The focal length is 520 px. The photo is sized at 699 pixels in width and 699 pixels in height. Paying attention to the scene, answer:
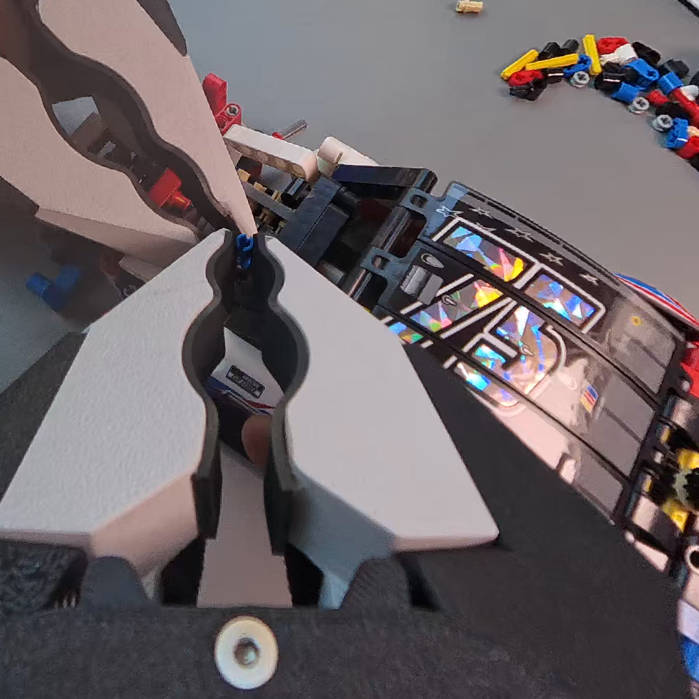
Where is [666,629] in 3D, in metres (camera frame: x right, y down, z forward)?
(0.032, 0.029, 0.067)

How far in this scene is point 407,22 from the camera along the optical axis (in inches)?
10.28

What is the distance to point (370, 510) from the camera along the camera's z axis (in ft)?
0.23

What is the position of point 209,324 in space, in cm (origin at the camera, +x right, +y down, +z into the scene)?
(-2.7, -0.5, 9.8)

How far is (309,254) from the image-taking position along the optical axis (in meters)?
0.17

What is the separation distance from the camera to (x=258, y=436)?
0.17m

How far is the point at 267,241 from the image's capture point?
124 mm

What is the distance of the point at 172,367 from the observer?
8.5 cm

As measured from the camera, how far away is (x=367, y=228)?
0.17 metres

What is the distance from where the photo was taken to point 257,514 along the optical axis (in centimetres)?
19.5

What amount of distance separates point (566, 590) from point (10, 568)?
6.3cm

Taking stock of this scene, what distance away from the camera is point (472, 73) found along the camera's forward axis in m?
0.26

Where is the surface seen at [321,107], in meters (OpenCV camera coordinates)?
(-0.014, -0.116, 0.239)

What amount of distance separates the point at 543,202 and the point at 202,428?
22.0 cm
